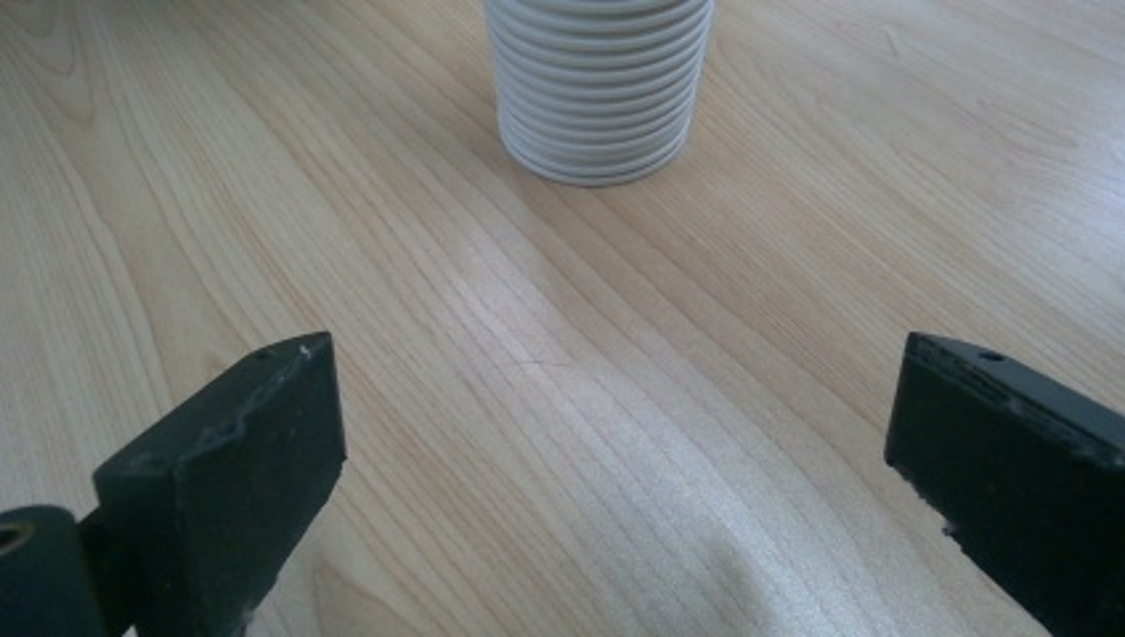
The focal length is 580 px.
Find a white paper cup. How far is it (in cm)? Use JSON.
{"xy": [595, 59], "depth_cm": 16.4}
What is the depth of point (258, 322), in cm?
17.8
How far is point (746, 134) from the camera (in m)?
0.218
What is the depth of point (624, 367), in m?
0.167
